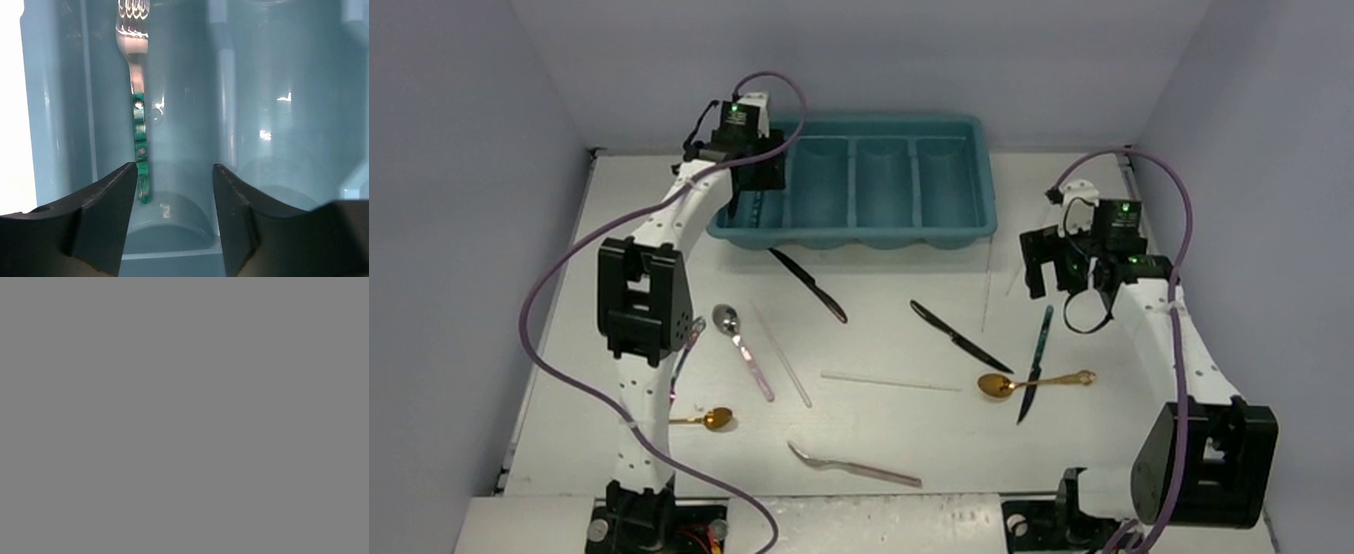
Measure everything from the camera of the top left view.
Please check if the fingers are aligned to the green-handled fork at column 138, row 133 within 30 millimeters.
A) Yes
B) No
Answer:
B
Robot, how far forward along the tool axis is the green-handled fork at column 138, row 133 from your fingertips?
A) 36 millimeters
B) 19 millimeters
C) 65 millimeters
D) 120 millimeters
Answer:
C
